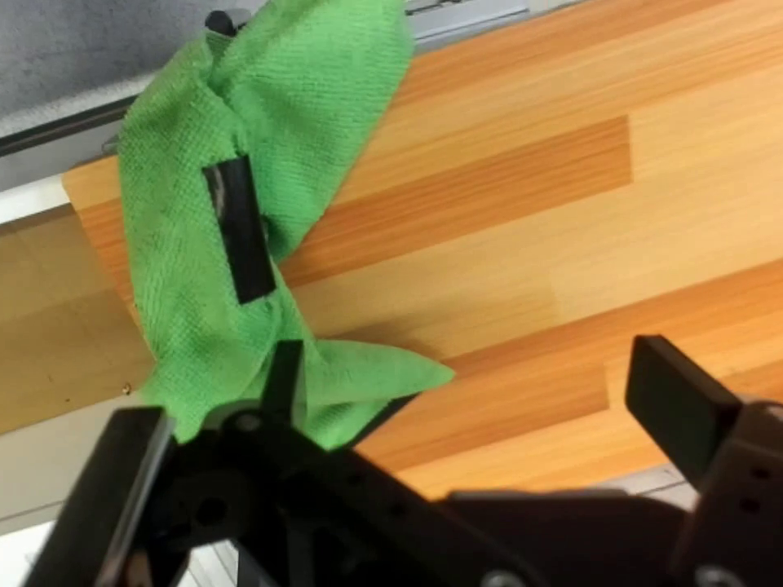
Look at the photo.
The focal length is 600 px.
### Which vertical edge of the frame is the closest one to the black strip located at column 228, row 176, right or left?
Left.

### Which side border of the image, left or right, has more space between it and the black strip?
Right.

